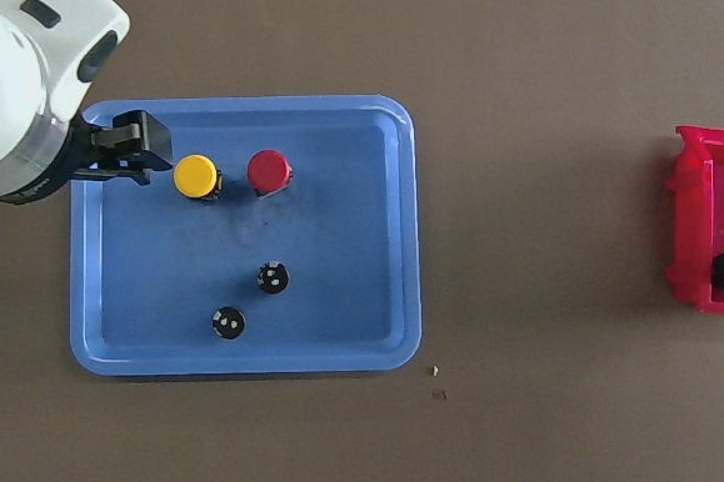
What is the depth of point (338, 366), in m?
0.813
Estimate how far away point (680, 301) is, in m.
0.828
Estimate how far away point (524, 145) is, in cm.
85.5
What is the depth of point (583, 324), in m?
0.842
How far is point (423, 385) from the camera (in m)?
0.837
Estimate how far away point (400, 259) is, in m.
0.826
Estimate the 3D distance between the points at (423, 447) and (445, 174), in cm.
26.7
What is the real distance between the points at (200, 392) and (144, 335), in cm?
7.9
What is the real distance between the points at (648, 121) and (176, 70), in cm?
47.8
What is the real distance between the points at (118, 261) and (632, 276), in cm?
50.7
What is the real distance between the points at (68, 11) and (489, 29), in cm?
55.1
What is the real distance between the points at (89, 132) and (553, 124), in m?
0.527
